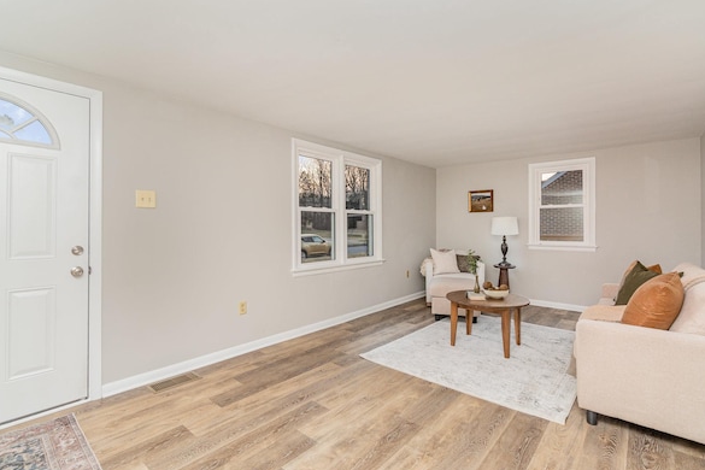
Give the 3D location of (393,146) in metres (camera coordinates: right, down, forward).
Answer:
(0.54, -1.15, 4.58)

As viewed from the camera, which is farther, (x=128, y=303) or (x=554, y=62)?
(x=128, y=303)

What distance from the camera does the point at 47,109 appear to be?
240 centimetres

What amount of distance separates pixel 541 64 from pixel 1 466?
3794 millimetres

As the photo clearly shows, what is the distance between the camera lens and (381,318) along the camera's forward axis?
178 inches

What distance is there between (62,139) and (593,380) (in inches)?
147

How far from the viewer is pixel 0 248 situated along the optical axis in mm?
2226

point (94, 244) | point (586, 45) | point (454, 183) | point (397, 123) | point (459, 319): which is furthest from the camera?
point (454, 183)

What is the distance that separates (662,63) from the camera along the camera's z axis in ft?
7.30

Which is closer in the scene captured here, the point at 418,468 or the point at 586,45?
the point at 418,468

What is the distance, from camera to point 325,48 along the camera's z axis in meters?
2.13

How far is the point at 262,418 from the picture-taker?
86.8 inches

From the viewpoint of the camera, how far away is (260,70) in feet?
7.94

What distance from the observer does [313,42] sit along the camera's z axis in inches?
81.2

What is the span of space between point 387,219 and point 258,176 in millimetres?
2189

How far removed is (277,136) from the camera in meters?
3.69

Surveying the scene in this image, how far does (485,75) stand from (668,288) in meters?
1.75

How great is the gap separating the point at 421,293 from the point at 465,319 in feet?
5.86

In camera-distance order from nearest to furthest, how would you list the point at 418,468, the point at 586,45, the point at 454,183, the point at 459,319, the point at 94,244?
the point at 418,468 < the point at 586,45 < the point at 94,244 < the point at 459,319 < the point at 454,183

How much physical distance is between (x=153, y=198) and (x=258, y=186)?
0.96 metres

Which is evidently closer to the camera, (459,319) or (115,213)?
(115,213)

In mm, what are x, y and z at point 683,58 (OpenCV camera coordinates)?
(2094, -1113, 2165)

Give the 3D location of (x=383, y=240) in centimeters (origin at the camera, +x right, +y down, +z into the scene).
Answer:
(46, 8, 505)
